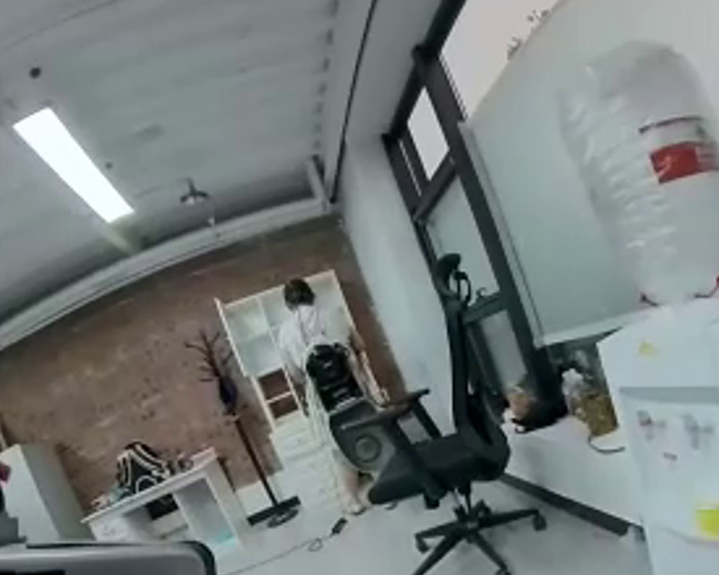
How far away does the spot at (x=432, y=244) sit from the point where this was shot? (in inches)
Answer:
Roughly 119.2 inches.
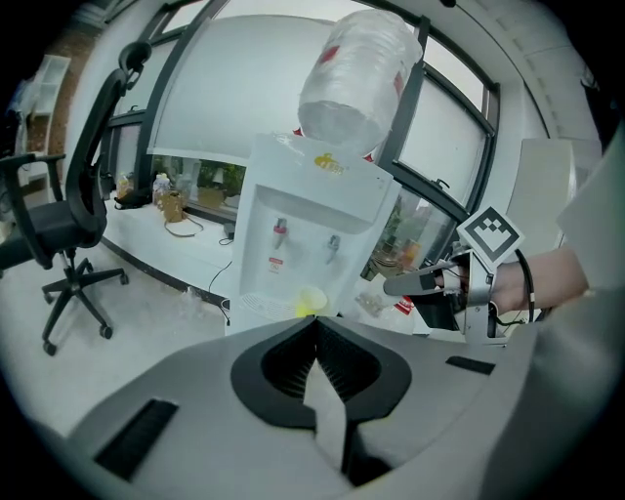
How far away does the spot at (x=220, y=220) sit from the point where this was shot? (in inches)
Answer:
Roughly 34.0 inches.
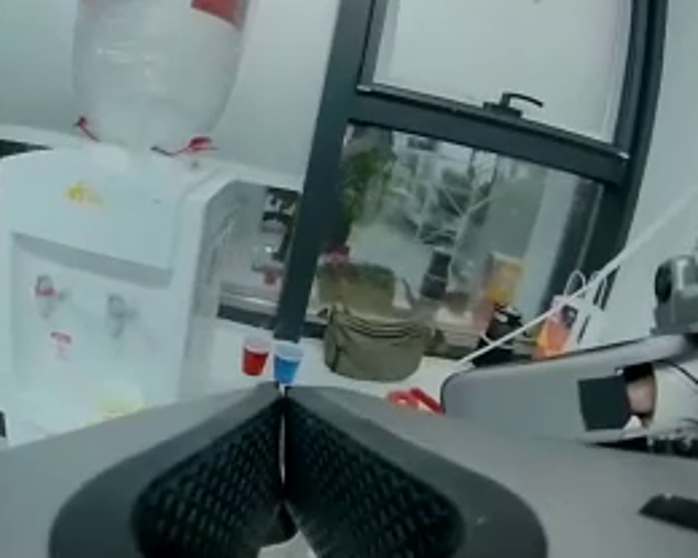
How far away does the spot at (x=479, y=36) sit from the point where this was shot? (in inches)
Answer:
Roughly 39.1 inches.
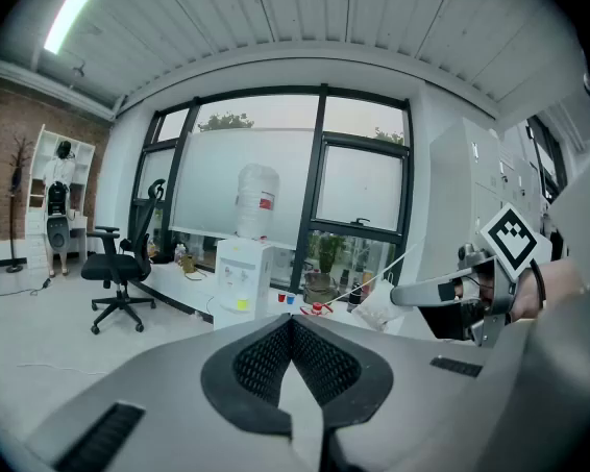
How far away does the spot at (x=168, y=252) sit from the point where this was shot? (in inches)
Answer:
Roughly 65.1 inches.
